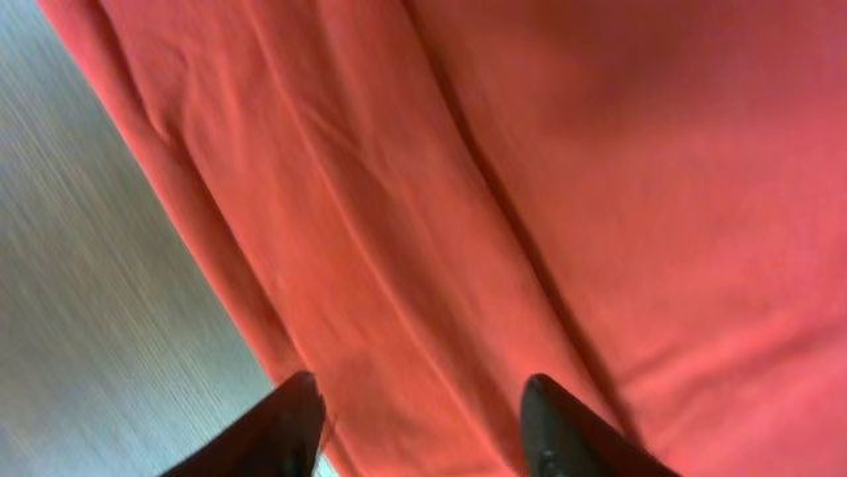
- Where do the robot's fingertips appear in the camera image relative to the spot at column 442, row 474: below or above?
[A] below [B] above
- B
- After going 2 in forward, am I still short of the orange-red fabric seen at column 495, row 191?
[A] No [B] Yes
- B
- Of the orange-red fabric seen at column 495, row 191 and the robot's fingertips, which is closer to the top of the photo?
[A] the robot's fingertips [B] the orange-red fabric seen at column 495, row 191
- B
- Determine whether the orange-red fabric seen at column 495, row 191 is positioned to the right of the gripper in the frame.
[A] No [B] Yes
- B
